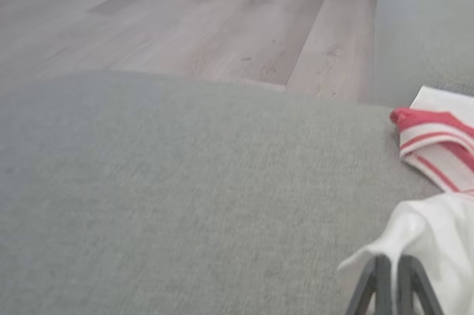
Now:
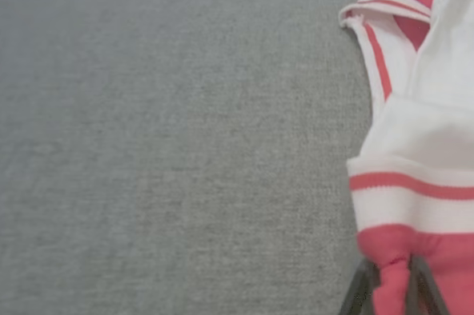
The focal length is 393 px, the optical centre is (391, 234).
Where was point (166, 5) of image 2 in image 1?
[228, 106]
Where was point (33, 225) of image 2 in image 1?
[151, 203]
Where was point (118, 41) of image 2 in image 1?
[199, 121]
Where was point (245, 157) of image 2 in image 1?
[271, 188]
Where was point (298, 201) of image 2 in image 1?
[297, 211]
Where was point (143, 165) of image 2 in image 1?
[214, 184]
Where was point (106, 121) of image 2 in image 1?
[192, 161]
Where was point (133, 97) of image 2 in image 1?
[208, 152]
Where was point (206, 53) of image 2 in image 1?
[252, 135]
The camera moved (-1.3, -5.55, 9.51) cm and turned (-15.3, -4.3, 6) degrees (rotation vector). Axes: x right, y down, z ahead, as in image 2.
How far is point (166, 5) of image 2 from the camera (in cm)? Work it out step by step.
Match in image 1: (228, 106)
Lens distortion: too large to triangulate
Depth by eye ~ 17.9 cm
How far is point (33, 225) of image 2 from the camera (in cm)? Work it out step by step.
Match in image 1: (151, 203)
Lens distortion: too large to triangulate
Depth by eye ~ 10.8 cm
